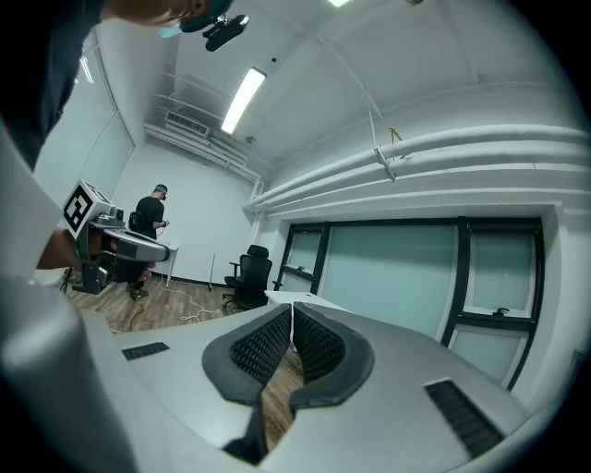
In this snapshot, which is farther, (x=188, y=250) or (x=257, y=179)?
(x=257, y=179)

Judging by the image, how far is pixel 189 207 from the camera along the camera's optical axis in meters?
2.56

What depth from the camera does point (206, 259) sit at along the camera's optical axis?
278.5 centimetres

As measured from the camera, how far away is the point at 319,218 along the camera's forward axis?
212.3 centimetres

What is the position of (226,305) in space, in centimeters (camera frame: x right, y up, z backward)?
(-122.7, -127.1, -220.5)

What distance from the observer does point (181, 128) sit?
185.8 cm

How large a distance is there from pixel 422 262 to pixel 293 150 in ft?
9.66

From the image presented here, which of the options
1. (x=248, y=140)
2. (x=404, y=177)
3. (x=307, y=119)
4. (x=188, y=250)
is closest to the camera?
(x=404, y=177)

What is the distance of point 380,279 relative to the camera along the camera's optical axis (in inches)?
56.43

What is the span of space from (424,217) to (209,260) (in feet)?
12.35

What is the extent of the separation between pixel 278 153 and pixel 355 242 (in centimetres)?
253.4

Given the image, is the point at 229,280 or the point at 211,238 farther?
the point at 211,238

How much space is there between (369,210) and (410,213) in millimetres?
432

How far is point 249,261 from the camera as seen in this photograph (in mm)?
2068

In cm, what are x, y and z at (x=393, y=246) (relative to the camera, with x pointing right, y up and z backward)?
(113.9, -13.5, -141.8)

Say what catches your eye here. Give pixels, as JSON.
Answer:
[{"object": "person", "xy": [150, 217]}]

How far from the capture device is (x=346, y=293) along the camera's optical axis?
1.71 meters

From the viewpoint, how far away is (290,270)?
2590mm
